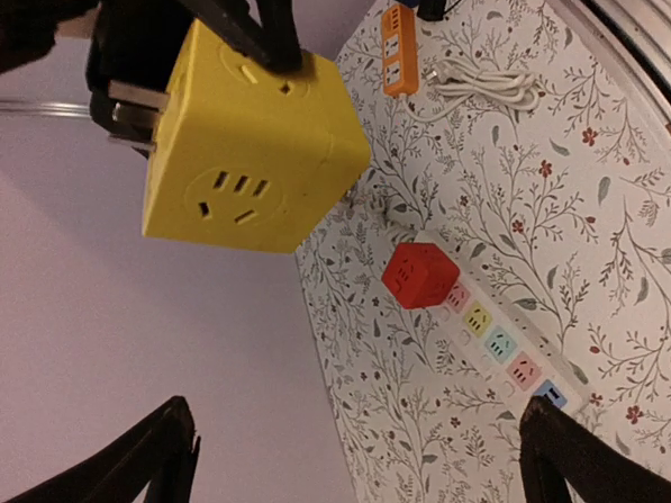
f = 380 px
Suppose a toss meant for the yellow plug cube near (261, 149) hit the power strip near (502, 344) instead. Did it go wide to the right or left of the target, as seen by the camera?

right

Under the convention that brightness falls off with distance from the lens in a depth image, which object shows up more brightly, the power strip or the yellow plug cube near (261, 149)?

the yellow plug cube

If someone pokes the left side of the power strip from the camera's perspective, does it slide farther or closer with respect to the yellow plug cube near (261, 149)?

farther

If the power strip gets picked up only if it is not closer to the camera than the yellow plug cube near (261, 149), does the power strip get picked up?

yes

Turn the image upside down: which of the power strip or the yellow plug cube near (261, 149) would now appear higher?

the power strip

